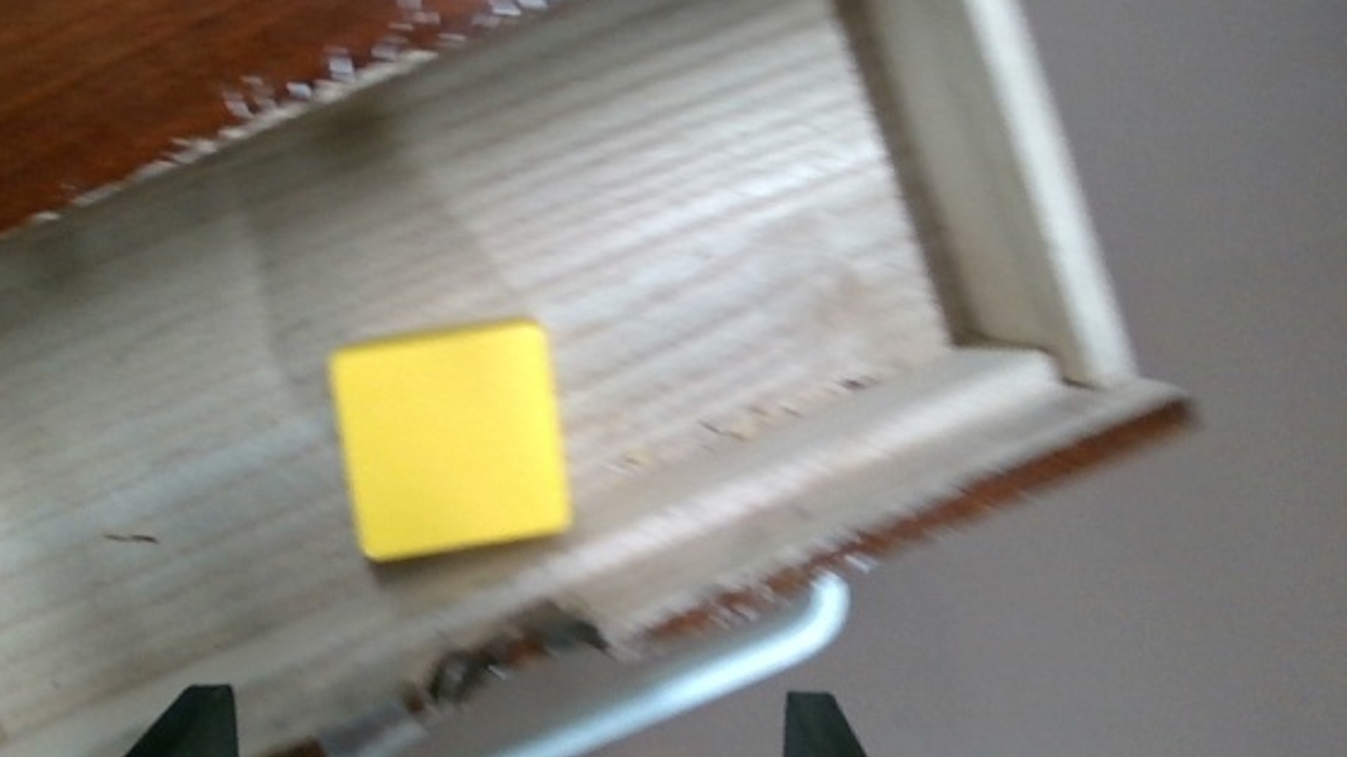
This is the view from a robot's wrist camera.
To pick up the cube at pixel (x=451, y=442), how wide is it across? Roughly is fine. 2 inches
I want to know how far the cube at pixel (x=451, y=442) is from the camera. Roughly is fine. 9 inches
